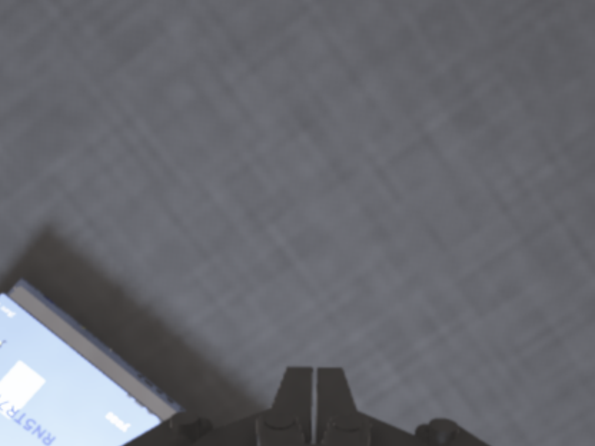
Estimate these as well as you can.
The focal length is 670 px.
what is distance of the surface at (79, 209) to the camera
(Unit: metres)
approx. 0.208m
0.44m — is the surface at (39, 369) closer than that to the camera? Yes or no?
yes
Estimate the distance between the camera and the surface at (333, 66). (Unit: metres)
approx. 0.196m
